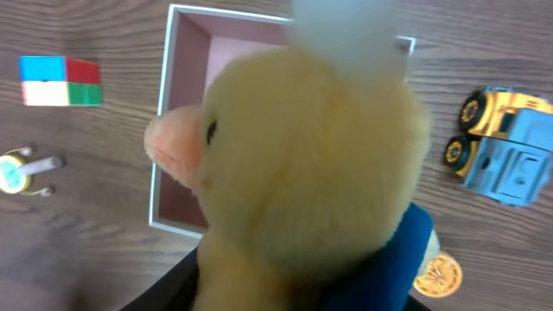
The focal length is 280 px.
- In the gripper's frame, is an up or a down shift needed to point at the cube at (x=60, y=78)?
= up
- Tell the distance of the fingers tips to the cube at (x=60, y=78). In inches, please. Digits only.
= 12.4
